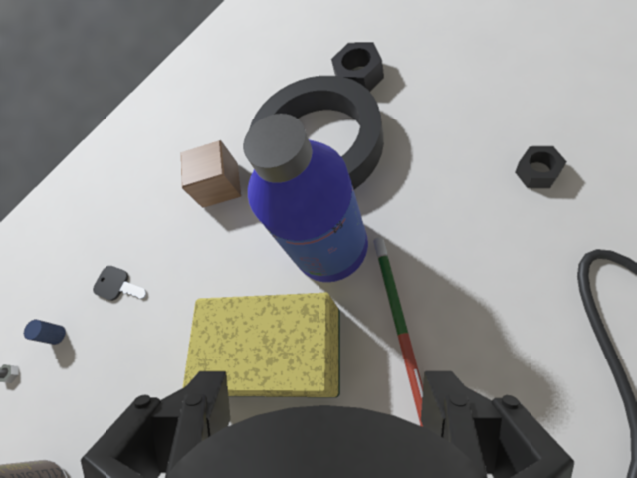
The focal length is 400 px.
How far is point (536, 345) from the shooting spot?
0.241 metres

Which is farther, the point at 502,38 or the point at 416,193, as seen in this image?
the point at 502,38

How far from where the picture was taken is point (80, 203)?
0.374 meters

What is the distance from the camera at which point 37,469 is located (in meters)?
0.258

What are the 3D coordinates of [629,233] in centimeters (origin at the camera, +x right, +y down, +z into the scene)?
(19.5, -0.3, 25.4)

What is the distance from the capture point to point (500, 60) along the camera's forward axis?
329mm

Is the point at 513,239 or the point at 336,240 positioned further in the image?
the point at 513,239

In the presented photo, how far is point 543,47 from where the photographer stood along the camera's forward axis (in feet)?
1.065

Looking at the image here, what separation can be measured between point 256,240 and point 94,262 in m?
0.146

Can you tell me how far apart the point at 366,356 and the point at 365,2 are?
33.3cm

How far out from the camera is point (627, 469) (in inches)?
8.22

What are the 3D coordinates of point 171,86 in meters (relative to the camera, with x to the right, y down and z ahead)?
(-0.149, -0.155, 0.410)

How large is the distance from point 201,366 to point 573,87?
33.0 centimetres

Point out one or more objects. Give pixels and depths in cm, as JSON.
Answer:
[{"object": "nut", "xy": [544, 158], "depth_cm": 28.0}, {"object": "bottle", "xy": [305, 198], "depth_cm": 19.9}, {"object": "cube", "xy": [210, 174], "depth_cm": 30.6}, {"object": "key", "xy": [115, 284], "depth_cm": 32.4}, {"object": "pen", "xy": [400, 325], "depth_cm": 25.7}, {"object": "sponge", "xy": [269, 344], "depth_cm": 23.9}]

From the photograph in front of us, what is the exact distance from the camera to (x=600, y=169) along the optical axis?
0.900 feet

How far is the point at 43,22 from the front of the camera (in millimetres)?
505

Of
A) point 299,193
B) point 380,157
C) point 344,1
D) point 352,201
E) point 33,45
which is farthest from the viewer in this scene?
point 33,45

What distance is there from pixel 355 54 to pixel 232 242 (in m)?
0.193
